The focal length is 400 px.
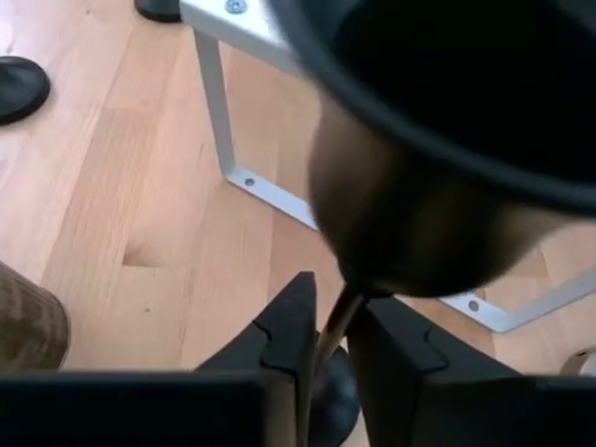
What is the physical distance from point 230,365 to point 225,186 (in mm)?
235

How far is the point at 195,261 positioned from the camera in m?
0.26

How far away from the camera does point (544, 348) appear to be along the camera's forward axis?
0.807ft

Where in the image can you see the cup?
(484,113)

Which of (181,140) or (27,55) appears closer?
(181,140)

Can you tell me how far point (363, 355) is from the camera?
87mm

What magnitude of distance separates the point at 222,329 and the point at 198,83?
20.4cm

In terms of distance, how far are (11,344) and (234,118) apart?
0.21 meters

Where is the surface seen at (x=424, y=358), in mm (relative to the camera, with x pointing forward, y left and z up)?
(62, -19, -21)

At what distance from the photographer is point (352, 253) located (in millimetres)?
63

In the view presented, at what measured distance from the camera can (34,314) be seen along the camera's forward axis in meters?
0.20

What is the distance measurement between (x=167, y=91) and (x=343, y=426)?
0.28m

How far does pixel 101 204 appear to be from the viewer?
274mm

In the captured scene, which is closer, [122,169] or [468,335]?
[468,335]

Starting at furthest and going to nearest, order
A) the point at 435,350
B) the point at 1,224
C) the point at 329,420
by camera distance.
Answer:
1. the point at 1,224
2. the point at 329,420
3. the point at 435,350

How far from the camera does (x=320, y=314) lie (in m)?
0.25

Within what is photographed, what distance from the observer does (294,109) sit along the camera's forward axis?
32.4 centimetres

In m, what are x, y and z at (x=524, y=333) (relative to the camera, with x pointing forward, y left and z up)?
(0.250, -0.141, -0.068)
